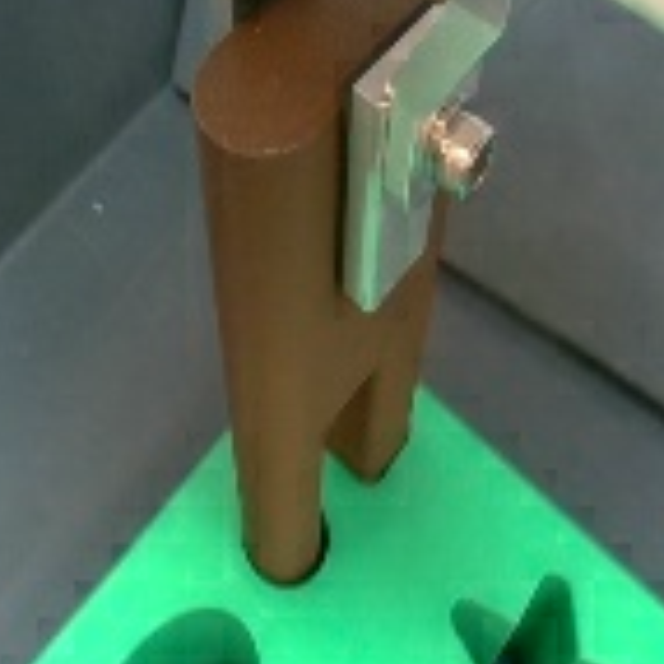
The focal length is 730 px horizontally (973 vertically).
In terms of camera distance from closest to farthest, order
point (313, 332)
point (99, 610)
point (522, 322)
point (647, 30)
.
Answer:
point (313, 332), point (99, 610), point (647, 30), point (522, 322)

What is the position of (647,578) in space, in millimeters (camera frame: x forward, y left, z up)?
(283, -121, -71)

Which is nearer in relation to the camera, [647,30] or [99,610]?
[99,610]

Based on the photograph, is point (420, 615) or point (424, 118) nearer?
point (424, 118)

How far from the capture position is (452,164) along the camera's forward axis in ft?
0.37

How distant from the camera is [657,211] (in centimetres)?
30.9

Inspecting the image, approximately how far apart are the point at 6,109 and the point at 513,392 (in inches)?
9.33

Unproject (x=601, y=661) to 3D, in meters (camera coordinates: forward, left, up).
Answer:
(0.216, -0.079, -0.073)

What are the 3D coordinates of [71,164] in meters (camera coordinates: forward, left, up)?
(0.344, 0.126, 0.061)

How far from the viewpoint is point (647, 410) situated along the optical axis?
0.32m

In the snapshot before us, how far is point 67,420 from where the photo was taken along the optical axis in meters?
0.29

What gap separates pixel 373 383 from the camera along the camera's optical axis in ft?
0.62

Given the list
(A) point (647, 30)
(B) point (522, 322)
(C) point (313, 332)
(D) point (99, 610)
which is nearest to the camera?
(C) point (313, 332)

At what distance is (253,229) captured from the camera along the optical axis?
12.0cm

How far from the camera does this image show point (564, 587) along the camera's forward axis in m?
0.23

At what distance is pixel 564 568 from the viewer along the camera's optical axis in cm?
22.8

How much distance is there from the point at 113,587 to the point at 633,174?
24.0cm

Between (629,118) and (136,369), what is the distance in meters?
0.22

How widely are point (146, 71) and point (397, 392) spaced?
23.3cm

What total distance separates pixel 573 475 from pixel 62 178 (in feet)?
0.83

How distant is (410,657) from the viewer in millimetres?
208

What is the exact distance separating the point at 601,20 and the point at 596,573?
0.18 meters

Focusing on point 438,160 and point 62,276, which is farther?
point 62,276
